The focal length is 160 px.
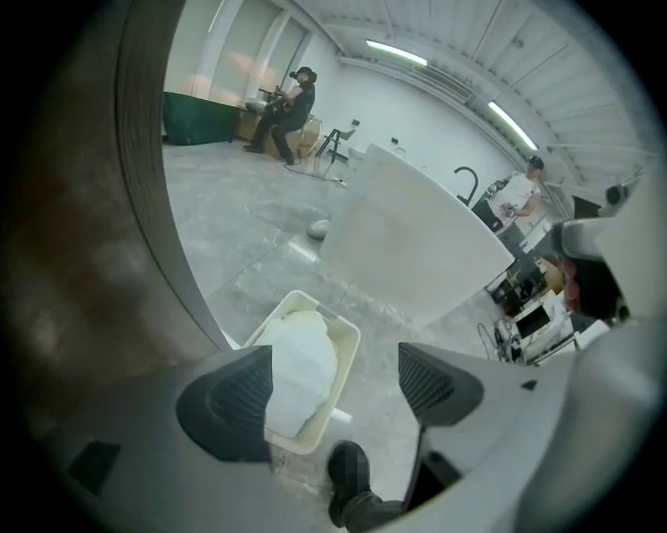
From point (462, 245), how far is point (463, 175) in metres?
4.01

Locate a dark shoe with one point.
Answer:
(350, 490)

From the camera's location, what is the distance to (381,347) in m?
0.62

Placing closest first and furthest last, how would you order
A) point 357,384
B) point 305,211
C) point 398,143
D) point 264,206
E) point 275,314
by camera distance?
point 275,314, point 357,384, point 264,206, point 305,211, point 398,143

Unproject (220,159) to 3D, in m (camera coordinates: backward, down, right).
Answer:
(-1.163, -1.072, -1.152)

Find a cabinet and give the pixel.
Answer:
(73, 261)

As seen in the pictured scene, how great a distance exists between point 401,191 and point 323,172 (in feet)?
6.29

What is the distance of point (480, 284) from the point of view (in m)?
0.56

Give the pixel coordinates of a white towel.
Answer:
[302, 359]

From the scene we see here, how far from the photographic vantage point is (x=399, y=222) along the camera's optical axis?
0.56m

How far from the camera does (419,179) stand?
0.45 meters

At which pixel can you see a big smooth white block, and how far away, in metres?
(406,234), 0.577 metres

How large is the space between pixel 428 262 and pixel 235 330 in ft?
2.52

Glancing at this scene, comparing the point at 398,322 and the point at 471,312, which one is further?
the point at 471,312

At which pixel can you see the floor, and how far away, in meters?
[250, 229], 0.745 meters

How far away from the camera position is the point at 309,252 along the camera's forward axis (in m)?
0.81

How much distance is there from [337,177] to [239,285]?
212.0 centimetres

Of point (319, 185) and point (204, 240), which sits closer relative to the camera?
point (204, 240)

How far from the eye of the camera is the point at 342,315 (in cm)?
65.0

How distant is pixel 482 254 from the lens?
49.4 cm

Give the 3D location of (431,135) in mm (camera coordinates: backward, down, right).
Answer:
(-2653, -3055, 2212)

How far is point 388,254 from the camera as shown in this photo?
65.5 centimetres
